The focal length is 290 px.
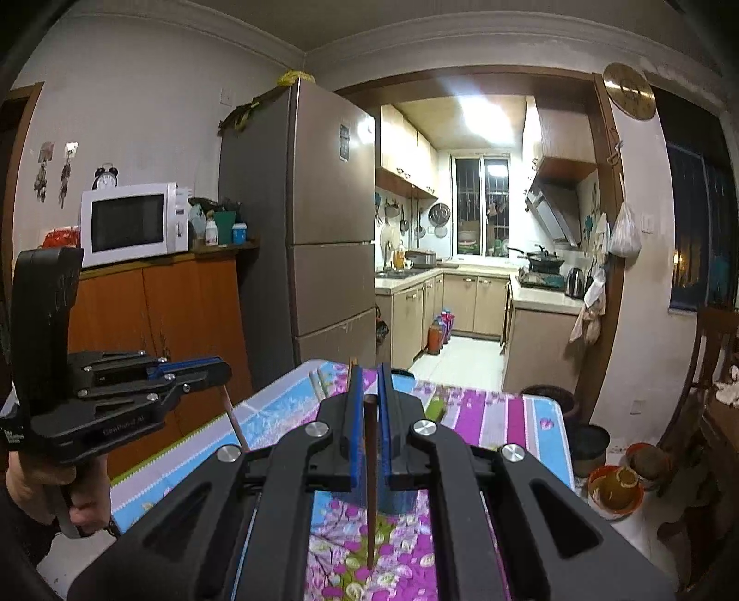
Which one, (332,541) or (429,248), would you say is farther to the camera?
(429,248)

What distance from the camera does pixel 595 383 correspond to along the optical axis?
1.155m

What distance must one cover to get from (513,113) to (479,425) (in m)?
2.613

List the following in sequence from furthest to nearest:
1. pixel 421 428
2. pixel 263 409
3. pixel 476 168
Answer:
pixel 476 168
pixel 263 409
pixel 421 428

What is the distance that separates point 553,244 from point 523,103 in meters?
1.692

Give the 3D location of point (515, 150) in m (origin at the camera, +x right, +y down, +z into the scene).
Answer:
(1.804, -1.945, 2.824)

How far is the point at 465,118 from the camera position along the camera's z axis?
7.223 feet

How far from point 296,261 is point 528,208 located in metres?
3.037

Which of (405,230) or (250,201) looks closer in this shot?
(250,201)

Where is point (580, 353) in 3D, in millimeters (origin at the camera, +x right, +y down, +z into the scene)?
(1283, 293, 1373)

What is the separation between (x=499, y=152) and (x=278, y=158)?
3111mm

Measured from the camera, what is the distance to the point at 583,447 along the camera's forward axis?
1.016 metres

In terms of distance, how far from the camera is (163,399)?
0.117 m

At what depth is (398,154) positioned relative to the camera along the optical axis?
7.101 ft

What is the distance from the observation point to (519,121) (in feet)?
6.618

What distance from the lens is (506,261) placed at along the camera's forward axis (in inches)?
129.21

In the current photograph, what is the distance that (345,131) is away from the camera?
1101 mm
